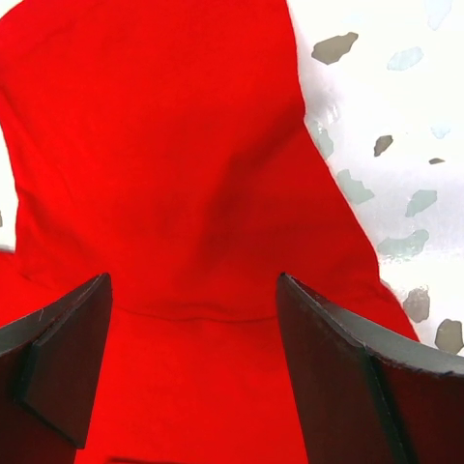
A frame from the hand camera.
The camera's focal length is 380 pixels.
Question: Must the end effector translate rightward to align with the red cloth @ (172, 174)?
Answer: no

Question: Teleop check — nudging the hand 3.4 centimetres forward, would it still be short of the red cloth @ (172, 174)?
Answer: yes

